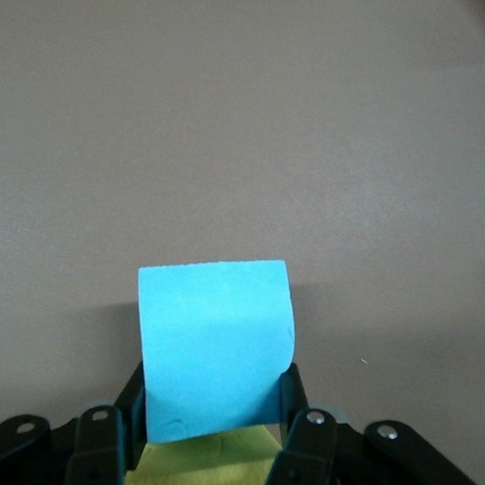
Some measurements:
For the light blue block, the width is two inches.
